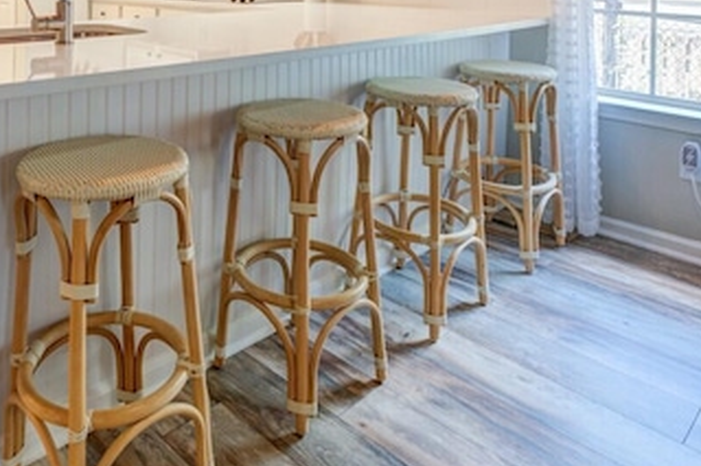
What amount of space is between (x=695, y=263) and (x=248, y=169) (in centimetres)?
203

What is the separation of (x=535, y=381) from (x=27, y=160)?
60.3 inches

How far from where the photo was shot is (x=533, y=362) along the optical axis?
2379mm

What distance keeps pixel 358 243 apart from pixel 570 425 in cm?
83

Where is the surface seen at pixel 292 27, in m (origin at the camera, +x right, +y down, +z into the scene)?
(-0.20, -0.71, 2.58)

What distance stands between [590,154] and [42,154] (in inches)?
101

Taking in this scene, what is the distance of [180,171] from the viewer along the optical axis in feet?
4.78

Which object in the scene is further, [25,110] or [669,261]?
[669,261]

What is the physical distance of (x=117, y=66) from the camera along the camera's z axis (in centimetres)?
158

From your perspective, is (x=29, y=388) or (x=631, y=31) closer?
(x=29, y=388)

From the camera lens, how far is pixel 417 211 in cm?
285

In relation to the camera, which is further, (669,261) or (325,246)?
(669,261)

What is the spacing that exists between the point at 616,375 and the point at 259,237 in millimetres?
1094

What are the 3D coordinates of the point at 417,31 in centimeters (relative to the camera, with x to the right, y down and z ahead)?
(21, -66, 250)

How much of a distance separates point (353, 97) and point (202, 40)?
1.96 feet

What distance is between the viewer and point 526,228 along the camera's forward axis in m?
3.05

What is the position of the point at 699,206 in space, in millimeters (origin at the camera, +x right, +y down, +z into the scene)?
(1363, -115, 3300)

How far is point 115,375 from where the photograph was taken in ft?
6.09

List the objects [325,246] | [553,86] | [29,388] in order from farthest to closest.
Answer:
1. [553,86]
2. [325,246]
3. [29,388]

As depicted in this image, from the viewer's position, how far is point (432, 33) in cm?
251

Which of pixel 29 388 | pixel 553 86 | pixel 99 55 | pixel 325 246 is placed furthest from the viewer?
pixel 553 86

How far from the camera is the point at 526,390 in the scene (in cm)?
222

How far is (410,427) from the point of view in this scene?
199 centimetres
